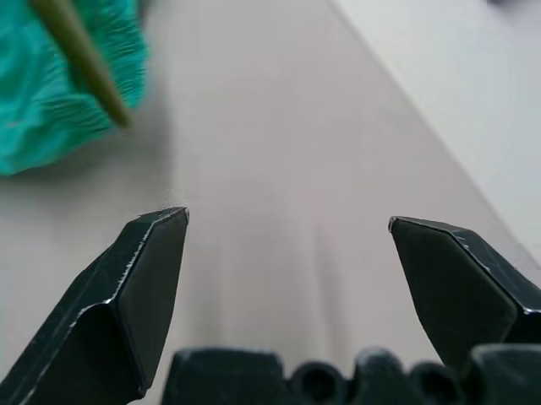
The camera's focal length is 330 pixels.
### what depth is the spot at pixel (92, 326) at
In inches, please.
Estimated at 2.2 inches.

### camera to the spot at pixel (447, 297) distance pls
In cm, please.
Somewhere near 7.4 centimetres.

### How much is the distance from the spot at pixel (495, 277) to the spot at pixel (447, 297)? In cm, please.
About 1.4 centimetres apart.

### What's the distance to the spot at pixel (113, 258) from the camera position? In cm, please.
Roughly 6.4 centimetres from the viewpoint.

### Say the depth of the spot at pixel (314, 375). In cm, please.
It's about 6.0 centimetres away.

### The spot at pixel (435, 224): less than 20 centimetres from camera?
yep

